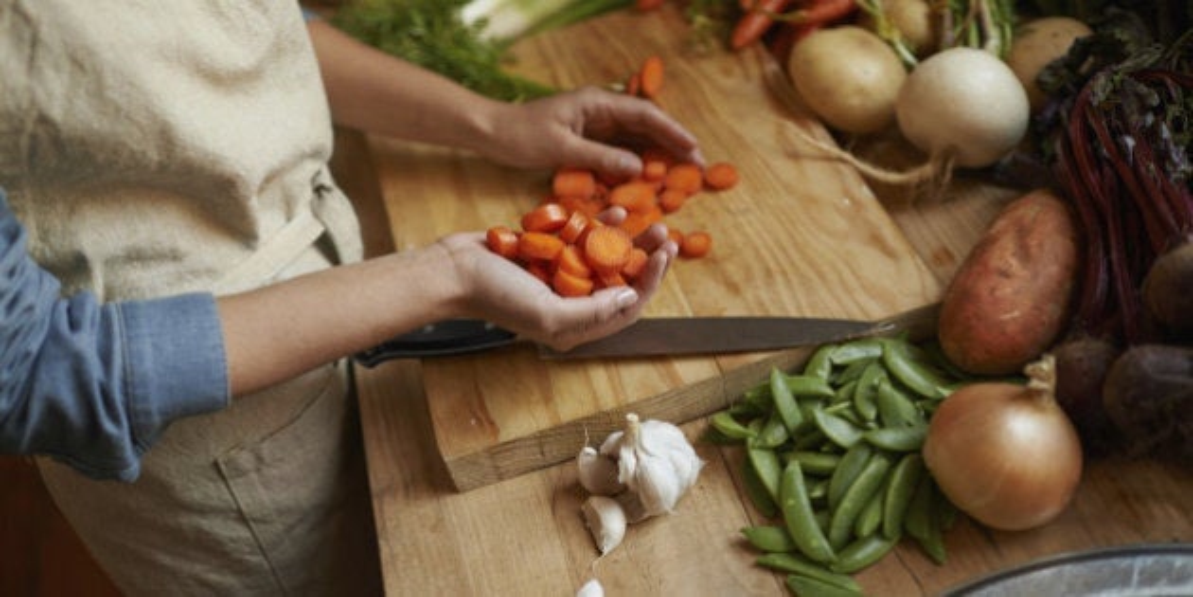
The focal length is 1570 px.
(1) is the yellow onion nearer to camera compared to the turnip root at [962, 107]
a: No
b: Yes
Solution: b
(2) What's the distance from my viewpoint to the sweet potato at [1012, 289]?
a: 52 cm
b: 30 cm
c: 90 cm
Solution: c
(3) distance the beet at [1086, 391] and the turnip root at [962, 107]
a: 36 cm
b: 23 cm
Solution: b
(4) dist the yellow onion at [1006, 452] to pixel [985, 279]?
a: 7 cm
b: 14 cm
Solution: b
(5) How far is pixel [985, 279] from me, looking through this camera?
a: 11 cm
b: 90 cm
c: 45 cm
d: 22 cm
Solution: b
(6) depth of the kitchen knife
a: 294 cm
b: 93 cm
c: 166 cm
d: 52 cm
Solution: b
